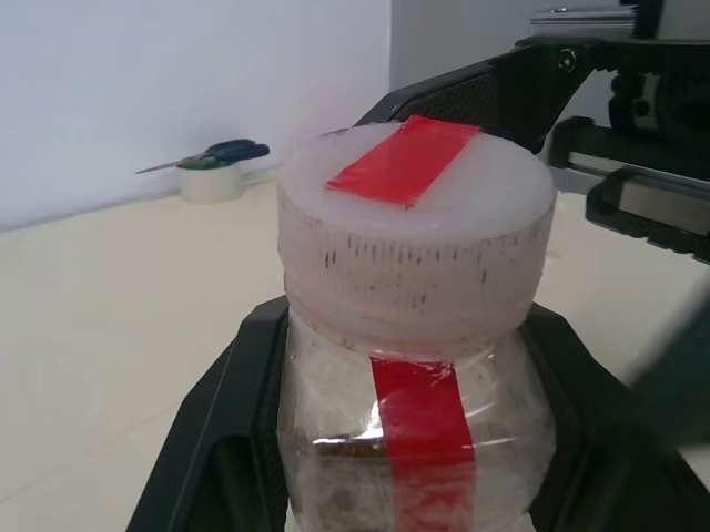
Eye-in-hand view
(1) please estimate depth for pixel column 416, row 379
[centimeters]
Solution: 6.2 centimeters.
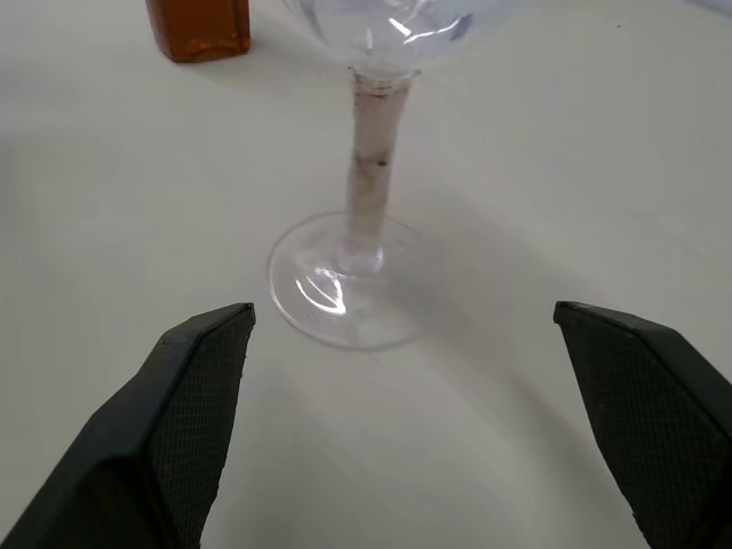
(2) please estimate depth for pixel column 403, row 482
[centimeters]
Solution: 11.7 centimeters.
